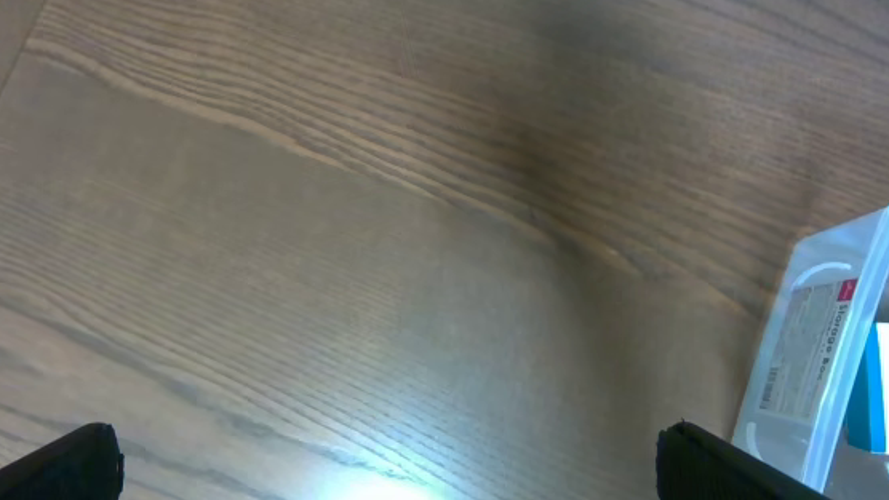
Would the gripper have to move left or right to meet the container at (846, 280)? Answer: Right.
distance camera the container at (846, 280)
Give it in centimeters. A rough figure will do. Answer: Around 29 cm.
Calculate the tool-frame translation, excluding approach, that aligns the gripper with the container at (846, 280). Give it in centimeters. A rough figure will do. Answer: Right 25 cm / down 6 cm.
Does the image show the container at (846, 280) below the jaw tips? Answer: No.
